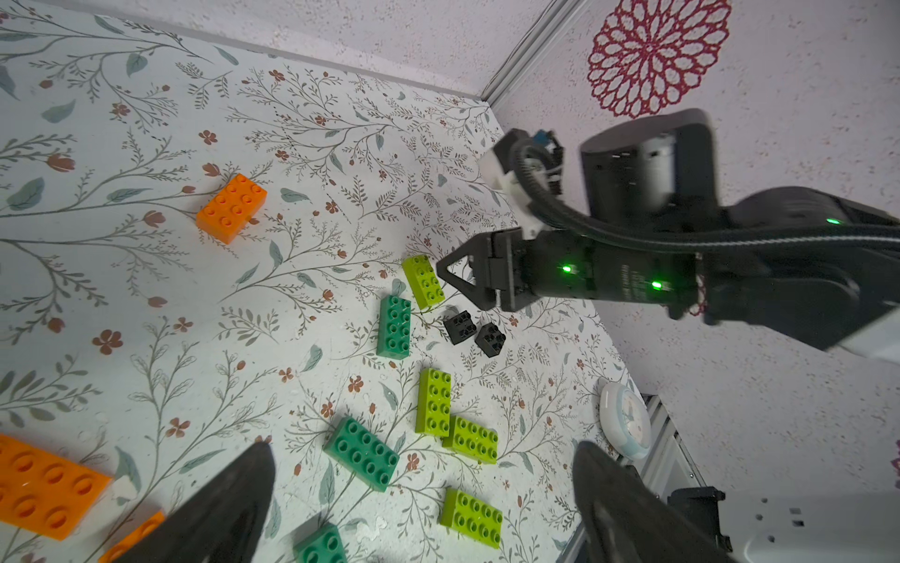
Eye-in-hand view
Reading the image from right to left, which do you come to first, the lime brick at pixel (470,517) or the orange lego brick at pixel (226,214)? the lime brick
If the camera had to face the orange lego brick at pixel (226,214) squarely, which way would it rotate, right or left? left
